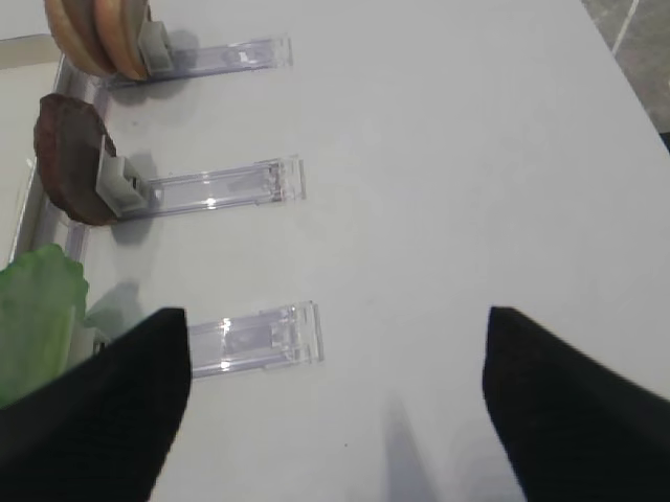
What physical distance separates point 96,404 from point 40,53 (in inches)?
20.07

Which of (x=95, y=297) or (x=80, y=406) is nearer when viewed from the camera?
(x=80, y=406)

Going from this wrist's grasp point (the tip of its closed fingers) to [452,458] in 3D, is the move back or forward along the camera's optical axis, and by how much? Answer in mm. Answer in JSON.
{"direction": "forward", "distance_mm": 160}

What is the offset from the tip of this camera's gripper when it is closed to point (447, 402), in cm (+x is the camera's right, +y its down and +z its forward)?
(6.4, 7.2, 17.6)

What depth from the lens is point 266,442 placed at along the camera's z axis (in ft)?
0.964

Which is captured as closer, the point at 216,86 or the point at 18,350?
the point at 18,350

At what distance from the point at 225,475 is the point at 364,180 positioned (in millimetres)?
218

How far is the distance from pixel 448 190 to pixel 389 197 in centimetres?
4.3

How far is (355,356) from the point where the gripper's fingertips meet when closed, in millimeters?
201

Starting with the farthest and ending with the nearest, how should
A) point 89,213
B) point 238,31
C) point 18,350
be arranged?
point 238,31, point 89,213, point 18,350

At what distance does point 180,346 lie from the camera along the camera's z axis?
4.51 inches

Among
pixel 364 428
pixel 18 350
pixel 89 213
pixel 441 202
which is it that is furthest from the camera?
pixel 441 202

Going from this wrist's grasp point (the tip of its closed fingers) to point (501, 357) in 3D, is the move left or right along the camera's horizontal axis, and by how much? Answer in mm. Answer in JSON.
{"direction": "right", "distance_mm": 35}

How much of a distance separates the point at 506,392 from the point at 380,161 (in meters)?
0.301

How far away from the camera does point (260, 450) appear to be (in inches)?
11.50

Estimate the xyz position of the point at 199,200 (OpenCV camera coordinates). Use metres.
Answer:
(-0.105, -0.026, 0.389)

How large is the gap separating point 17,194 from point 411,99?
1.062 feet

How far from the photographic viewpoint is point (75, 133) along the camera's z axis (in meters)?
0.333

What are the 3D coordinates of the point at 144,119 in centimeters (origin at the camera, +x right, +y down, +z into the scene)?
(-16.4, -9.8, 43.8)

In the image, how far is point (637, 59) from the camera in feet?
5.046

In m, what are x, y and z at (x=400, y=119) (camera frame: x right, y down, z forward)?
(0.051, -0.094, 0.416)

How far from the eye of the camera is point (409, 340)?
0.319 m

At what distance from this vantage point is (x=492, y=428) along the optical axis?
0.950 ft

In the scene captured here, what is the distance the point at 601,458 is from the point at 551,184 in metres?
0.328

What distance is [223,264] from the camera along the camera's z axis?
35.8cm

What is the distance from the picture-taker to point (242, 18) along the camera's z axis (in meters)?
0.500

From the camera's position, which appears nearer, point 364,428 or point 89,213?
point 364,428
